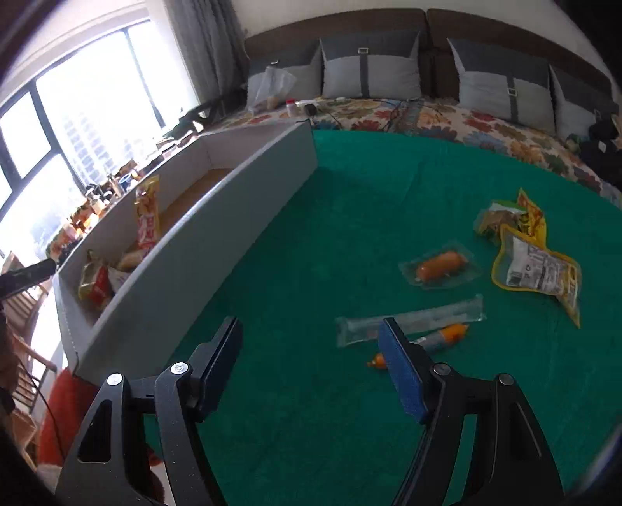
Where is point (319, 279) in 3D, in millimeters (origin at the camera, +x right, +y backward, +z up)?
(13, -264, -24)

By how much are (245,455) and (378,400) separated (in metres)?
0.127

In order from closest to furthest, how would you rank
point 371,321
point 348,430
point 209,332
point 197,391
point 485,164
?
point 197,391 → point 348,430 → point 371,321 → point 209,332 → point 485,164

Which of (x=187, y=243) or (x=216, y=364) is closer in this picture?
(x=216, y=364)

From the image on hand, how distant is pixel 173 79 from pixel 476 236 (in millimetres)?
2030

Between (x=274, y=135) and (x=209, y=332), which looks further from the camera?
(x=274, y=135)

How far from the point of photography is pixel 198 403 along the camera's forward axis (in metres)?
0.061

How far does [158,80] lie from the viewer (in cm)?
112.9

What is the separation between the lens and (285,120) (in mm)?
385

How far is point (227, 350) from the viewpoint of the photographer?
89 mm

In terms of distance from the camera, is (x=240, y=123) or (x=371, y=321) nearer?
(x=371, y=321)

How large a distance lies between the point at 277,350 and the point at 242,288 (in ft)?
0.312

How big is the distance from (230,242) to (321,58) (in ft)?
4.558

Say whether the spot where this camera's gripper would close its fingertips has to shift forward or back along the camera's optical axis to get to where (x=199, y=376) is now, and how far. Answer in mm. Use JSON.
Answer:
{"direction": "back", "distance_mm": 61}

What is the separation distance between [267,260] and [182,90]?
6.093ft

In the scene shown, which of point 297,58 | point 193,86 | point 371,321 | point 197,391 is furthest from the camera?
point 193,86

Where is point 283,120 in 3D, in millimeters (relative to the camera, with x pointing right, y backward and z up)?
(-44, -387, 250)

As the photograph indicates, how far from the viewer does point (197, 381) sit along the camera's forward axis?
2.64 inches

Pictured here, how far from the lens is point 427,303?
21.4 cm

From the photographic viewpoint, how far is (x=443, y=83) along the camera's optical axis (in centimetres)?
86.8

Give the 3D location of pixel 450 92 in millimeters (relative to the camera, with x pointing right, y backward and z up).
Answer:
(749, -870, 866)

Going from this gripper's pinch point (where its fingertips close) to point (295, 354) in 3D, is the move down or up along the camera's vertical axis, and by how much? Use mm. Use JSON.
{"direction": "down", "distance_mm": 54}

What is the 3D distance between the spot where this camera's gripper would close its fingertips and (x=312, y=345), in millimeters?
96

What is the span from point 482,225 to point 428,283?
0.385 feet

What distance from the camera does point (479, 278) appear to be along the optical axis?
21.3 cm

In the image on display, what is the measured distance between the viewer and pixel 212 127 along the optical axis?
52.10 inches

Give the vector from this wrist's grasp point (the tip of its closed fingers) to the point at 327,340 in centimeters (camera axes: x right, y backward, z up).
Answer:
(1.8, -8.5, -4.0)
